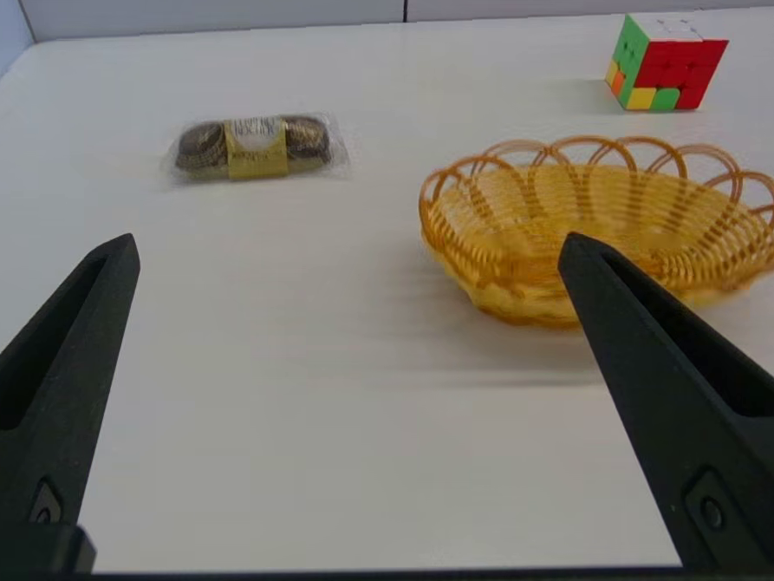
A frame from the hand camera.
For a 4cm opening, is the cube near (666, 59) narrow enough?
No
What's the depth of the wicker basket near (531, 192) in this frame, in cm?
It's about 32.1cm away.
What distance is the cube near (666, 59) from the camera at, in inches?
The cube near (666, 59) sits about 16.2in away.
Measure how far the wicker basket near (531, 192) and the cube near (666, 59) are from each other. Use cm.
They're about 19.8cm apart.
